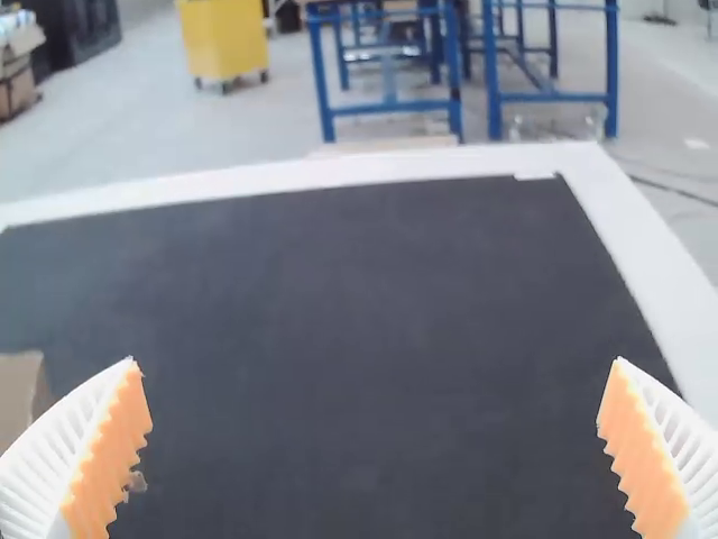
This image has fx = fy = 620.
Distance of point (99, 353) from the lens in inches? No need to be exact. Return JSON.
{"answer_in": 25}
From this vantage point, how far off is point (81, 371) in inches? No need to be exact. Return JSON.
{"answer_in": 24}
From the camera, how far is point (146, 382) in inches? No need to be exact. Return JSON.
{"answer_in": 23}
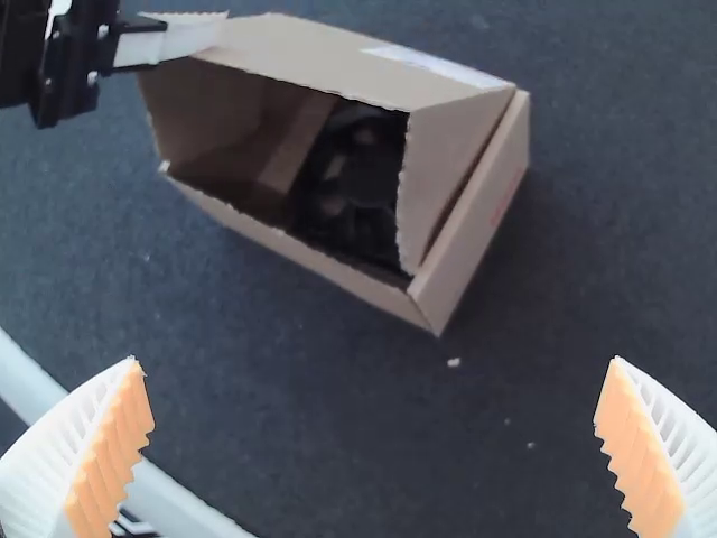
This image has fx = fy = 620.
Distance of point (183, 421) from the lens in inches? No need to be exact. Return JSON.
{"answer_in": 15}
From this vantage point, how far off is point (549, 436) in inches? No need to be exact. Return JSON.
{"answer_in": 13}
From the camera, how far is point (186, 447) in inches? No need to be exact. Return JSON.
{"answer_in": 15}
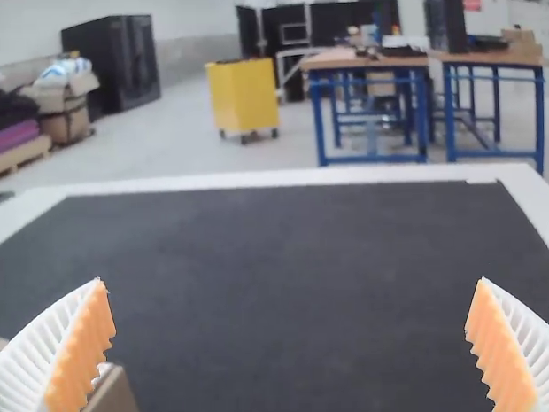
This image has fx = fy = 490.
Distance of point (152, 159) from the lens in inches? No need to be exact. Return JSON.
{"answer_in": 189}
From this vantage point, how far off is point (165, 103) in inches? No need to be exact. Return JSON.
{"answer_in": 304}
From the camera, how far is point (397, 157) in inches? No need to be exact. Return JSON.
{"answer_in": 134}
